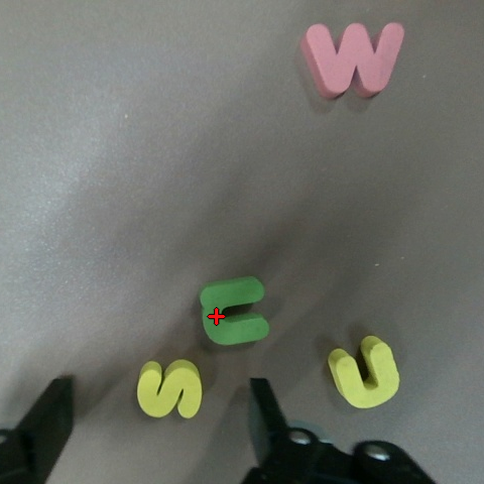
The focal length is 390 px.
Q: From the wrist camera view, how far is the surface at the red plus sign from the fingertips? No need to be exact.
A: My estimate: 47 millimeters.
